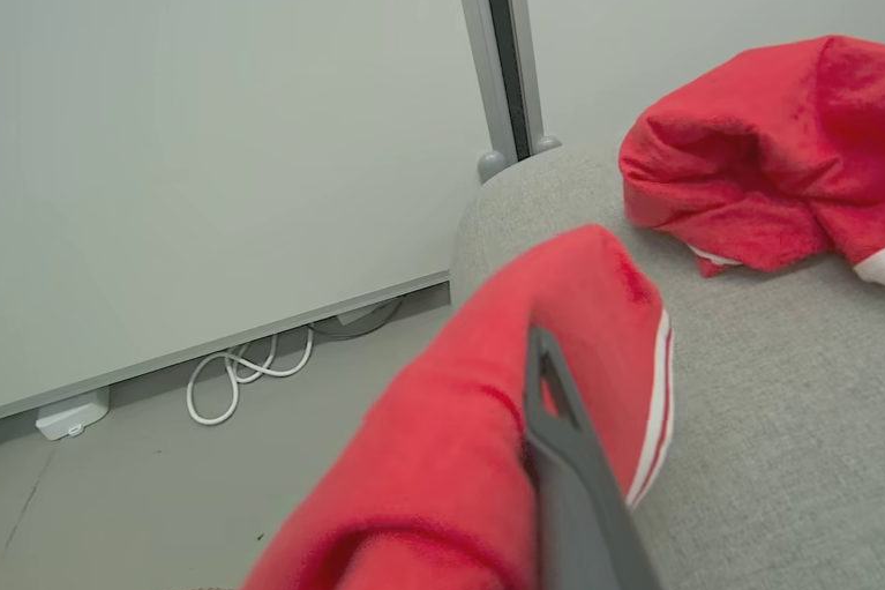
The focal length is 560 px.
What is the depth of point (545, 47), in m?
0.690
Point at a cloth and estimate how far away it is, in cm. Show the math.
Location: (847, 147)
Edge pixels: (834, 249), (853, 40)
Span in the image = √((853 − 834)² + (249 − 40)²) = 210 px
True span ≈ 9.5 cm
Depth = focal length × true span / span in the image = 560 × 9.5 / 210 = 25.3 cm
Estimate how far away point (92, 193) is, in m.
0.650
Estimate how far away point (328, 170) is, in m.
0.711
